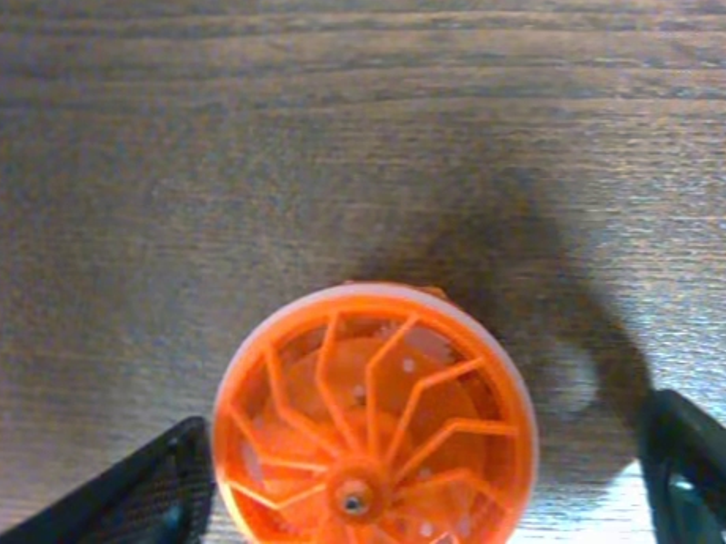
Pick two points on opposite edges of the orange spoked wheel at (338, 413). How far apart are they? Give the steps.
Actual size ≈ 5.3 cm
Endpoints: (215, 413), (532, 413)
Size in pixels = 532 − 215 = 317 px
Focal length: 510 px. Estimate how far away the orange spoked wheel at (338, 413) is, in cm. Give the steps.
Distance from the camera = focal length × actual size / size in pixels = 510 × 5.3 / 317 = 8.5 cm
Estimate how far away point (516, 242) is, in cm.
9.9
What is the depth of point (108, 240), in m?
0.106
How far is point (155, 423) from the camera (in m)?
0.107
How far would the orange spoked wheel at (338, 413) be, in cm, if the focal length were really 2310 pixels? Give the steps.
Distance from the camera = focal length × actual size / size in pixels = 2310 × 5.3 / 317 = 38.6 cm
